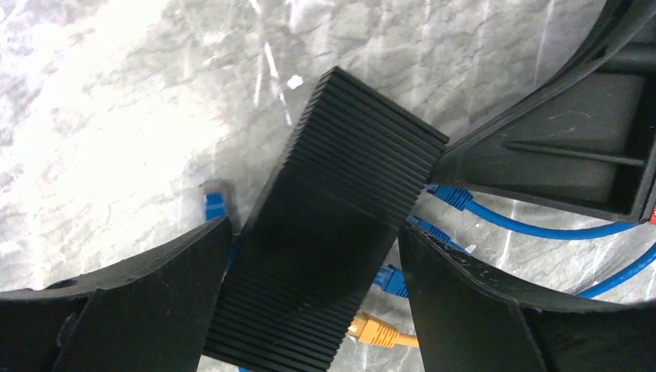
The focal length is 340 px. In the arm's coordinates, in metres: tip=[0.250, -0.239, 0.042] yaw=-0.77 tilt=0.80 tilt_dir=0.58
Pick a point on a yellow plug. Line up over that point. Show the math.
Yellow plug: pixel (374, 332)
Spot straight below the gripper: (313, 226)
Offset right in the image ≈ 0.037 m
Offset up in the image ≈ -0.062 m
Image right, in the arm's axes = (cos(yaw), sin(yaw)) = (cos(-0.77), sin(-0.77)) = (0.718, -0.696)
Image up, in the arm's axes = (-sin(yaw), cos(yaw)) = (0.696, 0.718)
Move = offset right · image right + offset up · image up = 0.037 · (0.718, -0.696) + (-0.062) · (0.696, 0.718) = (-0.017, -0.070) m
Target = tip + move = (0.250, -0.239) + (-0.017, -0.070) = (0.233, -0.309) m
Distance to move = √((-0.017)² + (-0.070)²) = 0.072 m
Lined up before moving (within 0.02 m)? 0.072 ≥ 0.02, so no
